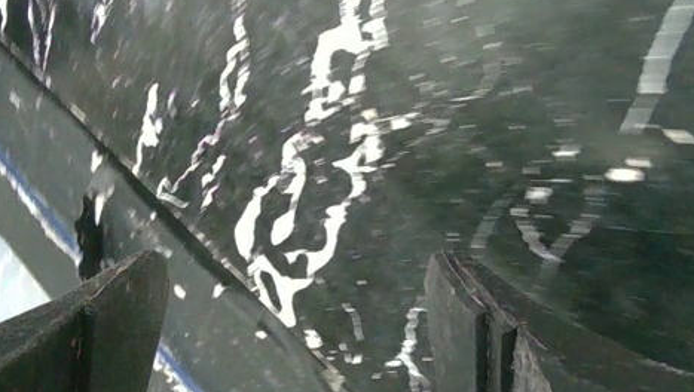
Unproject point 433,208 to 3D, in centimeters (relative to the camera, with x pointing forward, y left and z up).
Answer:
(18.7, -2.5, -0.4)

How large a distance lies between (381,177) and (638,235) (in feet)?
0.242

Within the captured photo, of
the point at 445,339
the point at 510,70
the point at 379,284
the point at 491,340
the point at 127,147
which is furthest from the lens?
the point at 127,147

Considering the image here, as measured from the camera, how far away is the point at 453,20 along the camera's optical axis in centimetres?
16.8

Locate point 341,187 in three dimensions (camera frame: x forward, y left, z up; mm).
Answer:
(207, 2, 3)

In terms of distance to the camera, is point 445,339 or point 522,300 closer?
point 522,300

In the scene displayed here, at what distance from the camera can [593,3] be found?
0.477 ft

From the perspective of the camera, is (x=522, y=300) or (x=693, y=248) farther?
(x=693, y=248)

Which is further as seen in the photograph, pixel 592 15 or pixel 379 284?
pixel 379 284

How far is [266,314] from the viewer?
0.252 meters

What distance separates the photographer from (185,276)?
28.2 centimetres

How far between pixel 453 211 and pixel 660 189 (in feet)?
0.179

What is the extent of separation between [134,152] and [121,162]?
2.1cm

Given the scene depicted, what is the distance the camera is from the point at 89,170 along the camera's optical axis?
0.311 metres

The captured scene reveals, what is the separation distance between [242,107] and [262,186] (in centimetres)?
2.9

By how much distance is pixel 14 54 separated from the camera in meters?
0.332

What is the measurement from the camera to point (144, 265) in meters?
0.133

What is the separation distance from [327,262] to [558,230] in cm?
8.2

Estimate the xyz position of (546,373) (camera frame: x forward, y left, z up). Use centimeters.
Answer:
(7.7, -2.3, -2.1)

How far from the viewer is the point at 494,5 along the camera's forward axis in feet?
0.524

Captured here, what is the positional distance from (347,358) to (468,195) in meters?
0.082

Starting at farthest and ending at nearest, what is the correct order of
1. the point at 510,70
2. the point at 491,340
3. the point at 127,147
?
the point at 127,147 > the point at 510,70 > the point at 491,340

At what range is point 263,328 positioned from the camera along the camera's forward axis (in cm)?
25.6
